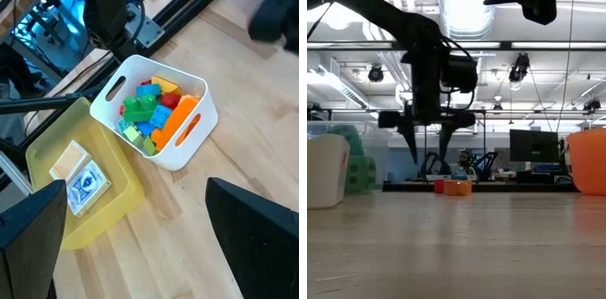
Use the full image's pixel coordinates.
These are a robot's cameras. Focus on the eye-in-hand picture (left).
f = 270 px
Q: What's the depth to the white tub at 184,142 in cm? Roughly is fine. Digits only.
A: 40
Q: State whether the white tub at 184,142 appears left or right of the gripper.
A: right
